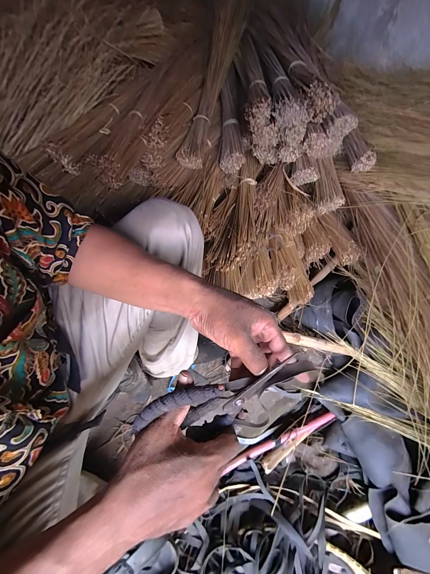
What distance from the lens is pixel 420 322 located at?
1.757ft

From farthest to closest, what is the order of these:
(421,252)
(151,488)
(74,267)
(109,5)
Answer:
(109,5) → (421,252) → (74,267) → (151,488)

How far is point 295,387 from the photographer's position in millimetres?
660

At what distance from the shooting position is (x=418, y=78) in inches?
25.49

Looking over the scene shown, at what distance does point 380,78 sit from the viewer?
2.377ft

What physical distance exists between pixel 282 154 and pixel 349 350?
54.5 cm

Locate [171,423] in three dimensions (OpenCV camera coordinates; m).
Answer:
(-0.045, 0.142, 0.261)

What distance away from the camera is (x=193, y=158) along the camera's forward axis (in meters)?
0.617

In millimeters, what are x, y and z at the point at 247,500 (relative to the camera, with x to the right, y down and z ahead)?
(81, 525, 618)

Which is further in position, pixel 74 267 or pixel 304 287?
pixel 304 287

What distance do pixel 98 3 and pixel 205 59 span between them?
12.12 inches

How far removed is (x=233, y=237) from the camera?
23.07 inches

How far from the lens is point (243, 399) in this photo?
28.7 centimetres

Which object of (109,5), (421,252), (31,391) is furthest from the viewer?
(109,5)

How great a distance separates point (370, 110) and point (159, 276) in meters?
0.839

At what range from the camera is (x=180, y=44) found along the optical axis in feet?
2.341

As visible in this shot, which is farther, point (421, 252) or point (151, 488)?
point (421, 252)

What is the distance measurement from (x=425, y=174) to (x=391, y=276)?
0.260 m

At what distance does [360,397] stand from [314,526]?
0.298 m

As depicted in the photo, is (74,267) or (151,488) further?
(74,267)

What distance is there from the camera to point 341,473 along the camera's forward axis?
0.633m

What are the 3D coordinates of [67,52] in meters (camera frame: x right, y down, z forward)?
(-0.356, -0.569, 0.577)

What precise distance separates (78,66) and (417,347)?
105.2 centimetres
